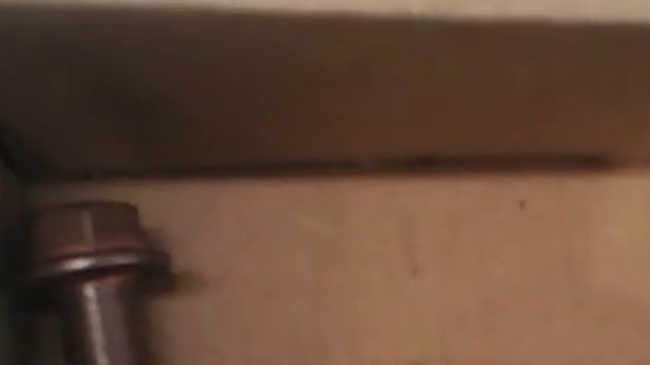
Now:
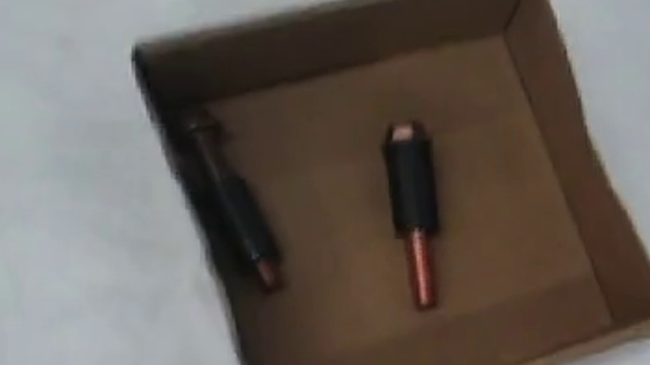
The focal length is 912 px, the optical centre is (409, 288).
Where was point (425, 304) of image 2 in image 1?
out of view
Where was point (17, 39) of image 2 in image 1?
out of view
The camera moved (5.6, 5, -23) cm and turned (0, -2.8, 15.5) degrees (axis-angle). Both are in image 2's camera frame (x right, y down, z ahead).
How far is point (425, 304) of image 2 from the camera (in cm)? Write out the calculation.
Match in image 1: out of view, so can't triangulate
Depth ≈ 36.2 cm
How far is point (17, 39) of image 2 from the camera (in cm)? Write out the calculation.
Match in image 1: out of view, so can't triangulate
Depth ≈ 36.5 cm
